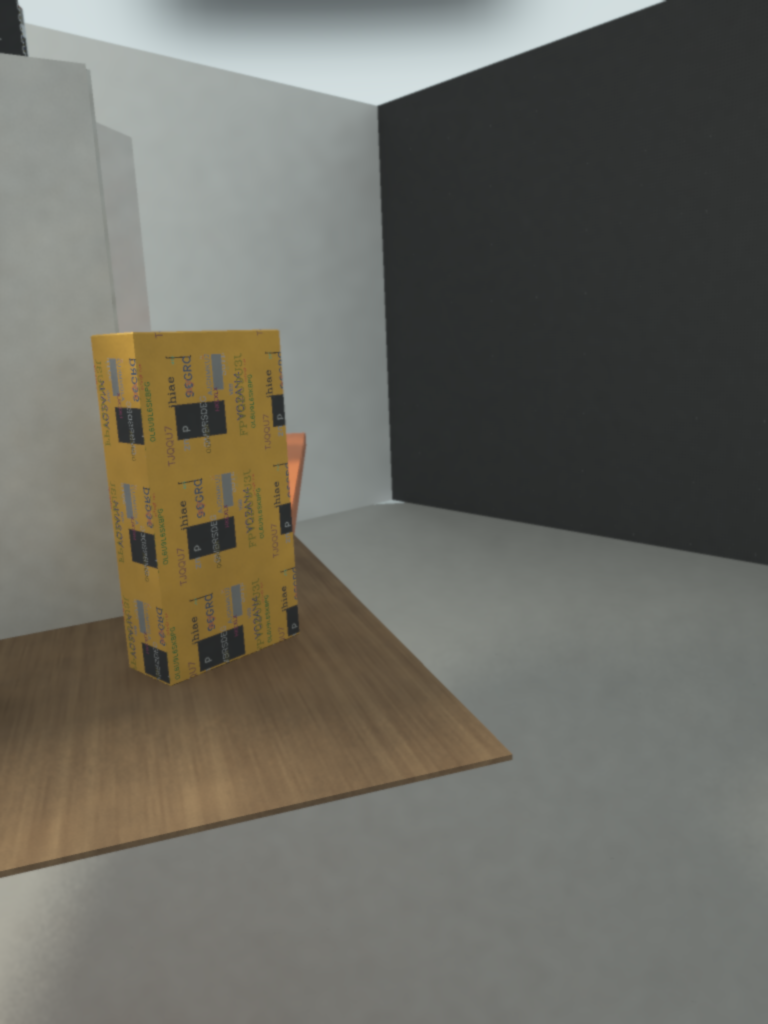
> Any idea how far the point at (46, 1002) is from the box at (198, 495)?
52.4in.
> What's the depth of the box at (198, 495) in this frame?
15.4in.
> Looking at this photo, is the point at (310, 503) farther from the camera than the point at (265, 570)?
Yes.
